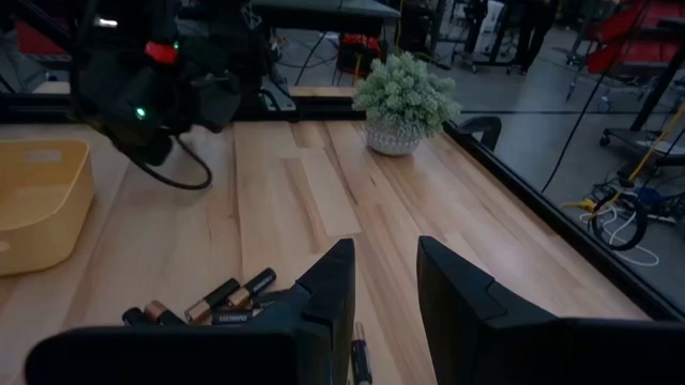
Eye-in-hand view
> Is the target, the yellow tray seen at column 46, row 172, left or right of where the fingers are?
Options: left | right
left
> Is the target, the black-and-copper battery seen at column 134, row 317, left or right of where the fingers are?
Options: left | right
left
> Is the target, the Duracell battery seen at column 198, row 311, left or right of where the fingers are?
Options: right | left
left
> Robot self-check: advance 27 centimetres in gripper direction; still short of the black-and-copper battery seen at column 134, row 317?
Options: Yes | No
No
> Does the robot need to move its hand up or down, as its camera sees things, to point at the black-and-copper battery seen at column 134, row 317?
Options: down | up
down
